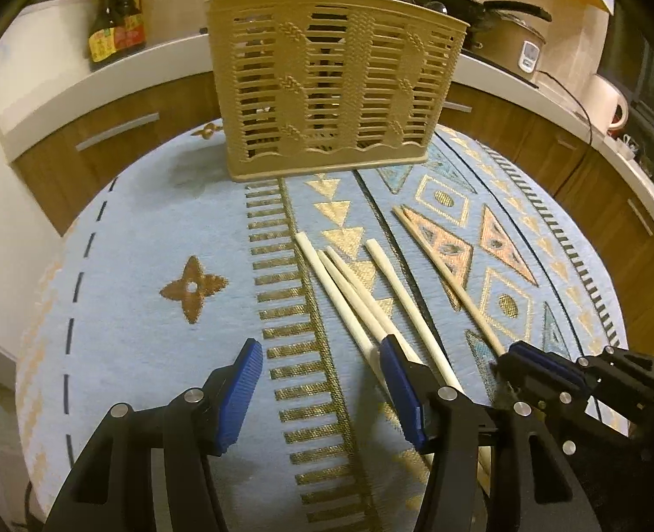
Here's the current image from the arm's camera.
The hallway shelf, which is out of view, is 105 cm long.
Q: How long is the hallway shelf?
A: The hallway shelf is 105 cm long.
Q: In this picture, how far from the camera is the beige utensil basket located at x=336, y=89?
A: 15.2 centimetres.
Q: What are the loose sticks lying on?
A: the patterned tablecloth
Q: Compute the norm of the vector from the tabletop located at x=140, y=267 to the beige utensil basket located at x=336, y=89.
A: 17.6 centimetres.
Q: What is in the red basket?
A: The basket is tan, not red, and its contents can't be seen from here.
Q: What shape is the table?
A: The table looks round.
